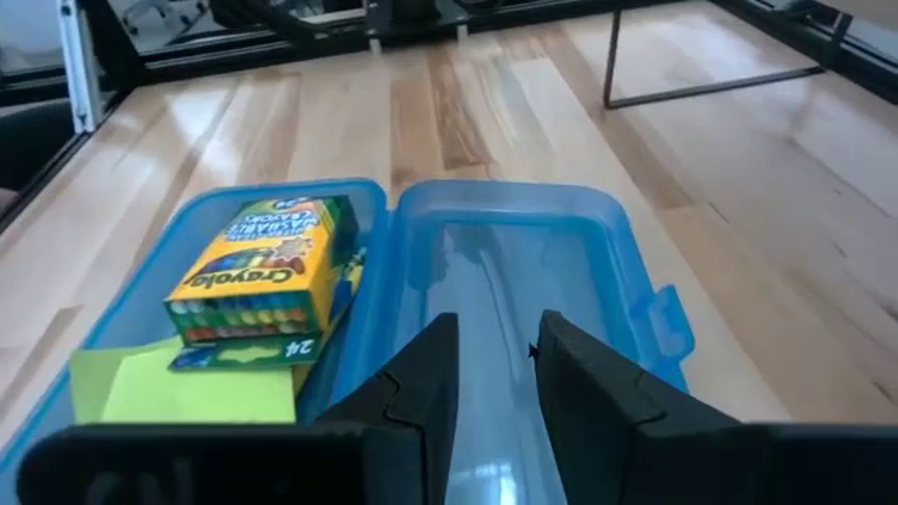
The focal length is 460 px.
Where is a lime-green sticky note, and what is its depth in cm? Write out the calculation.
Pixel: (157, 394)
Edges: (112, 385), (291, 385)
Size in pixels = 291 - 112 = 179 px
True size ~ 8.0 cm
Depth = focal length * true size / size in pixels = 460 * 8.0 / 179 = 20.6 cm
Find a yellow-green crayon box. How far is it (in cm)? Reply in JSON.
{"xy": [254, 292], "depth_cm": 20.7}
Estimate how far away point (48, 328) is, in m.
0.28
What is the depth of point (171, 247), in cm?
27.6
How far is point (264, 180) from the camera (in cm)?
37.9
